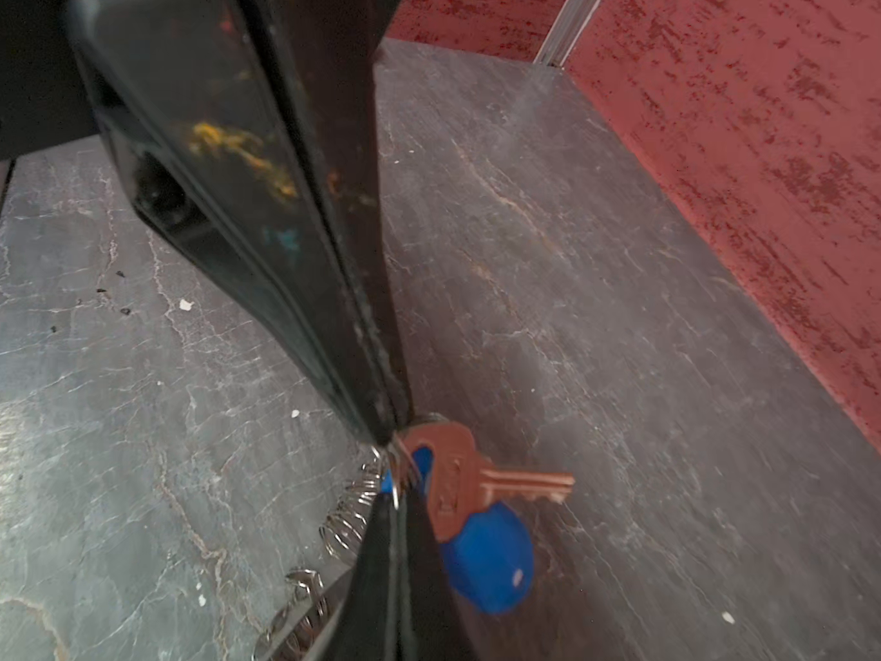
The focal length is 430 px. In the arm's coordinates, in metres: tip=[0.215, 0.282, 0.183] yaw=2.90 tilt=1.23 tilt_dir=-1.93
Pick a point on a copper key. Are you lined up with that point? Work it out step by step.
Copper key: at (468, 483)
Going straight down, the gripper lands at: (290, 620)
Offset right in the image ≈ 0.018 m
Offset up in the image ≈ 0.009 m
Image right, in the arm's axes = (cos(yaw), sin(yaw)) = (cos(2.90), sin(2.90)) = (-0.971, 0.239)
Image up, in the arm's axes = (-sin(yaw), cos(yaw)) = (-0.239, -0.971)
Move = offset right × image right + offset up × image up = 0.018 × (-0.971, 0.239) + 0.009 × (-0.239, -0.971) = (-0.020, -0.004) m
Goal = tip + move = (0.215, 0.282) + (-0.020, -0.004) = (0.195, 0.278) m
Length of the move = √((-0.020)² + (-0.004)²) = 0.02040 m
Lined up (within 0.02 m)? 0.02040 ≥ 0.02, so no
